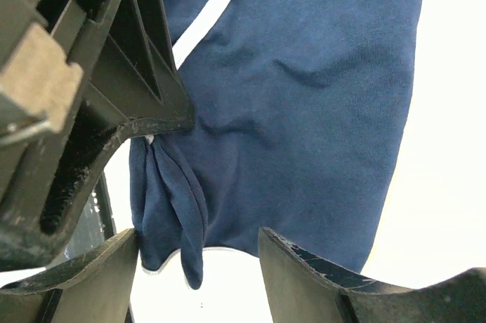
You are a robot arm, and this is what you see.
- How far should you strafe to line up with the navy cloth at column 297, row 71?
- 5.1 cm right
- From this vantage point, how far off is the navy cloth?
- approximately 15.1 cm
